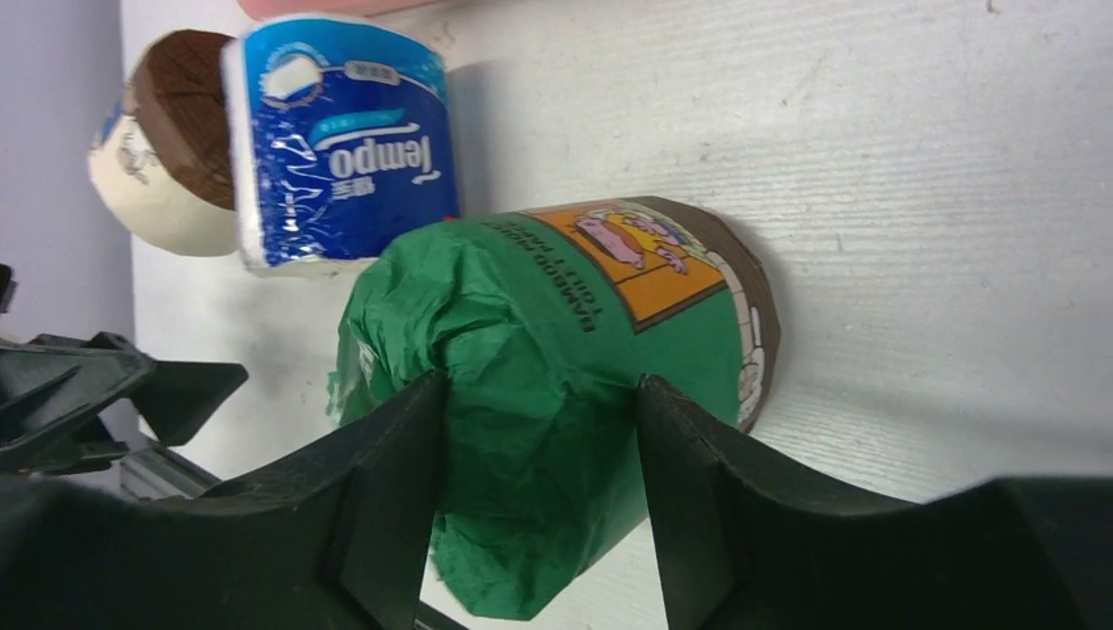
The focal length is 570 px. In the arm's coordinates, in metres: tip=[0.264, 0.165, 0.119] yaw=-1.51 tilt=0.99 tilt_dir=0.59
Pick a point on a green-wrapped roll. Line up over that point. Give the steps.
Green-wrapped roll: pixel (554, 301)
Going straight down, the gripper lands at: (540, 383)
Offset right in the picture ≈ 0.009 m
Offset up in the picture ≈ 0.022 m
Picture right, in the arm's axes = (cos(yaw), sin(yaw)) = (cos(-1.51), sin(-1.51)) = (0.061, -0.998)
Picture up, in the arm's axes = (-sin(yaw), cos(yaw)) = (0.998, 0.061)
Move = offset right × picture right + offset up × picture up = 0.009 × (0.061, -0.998) + 0.022 × (0.998, 0.061) = (0.023, -0.008) m
Goal = tip + move = (0.264, 0.165) + (0.023, -0.008) = (0.287, 0.157) m
Distance to move = √(0.023² + (-0.008)²) = 0.024 m
Lined up before the move (within 0.02 m)? 0.024 ≥ 0.02, so no
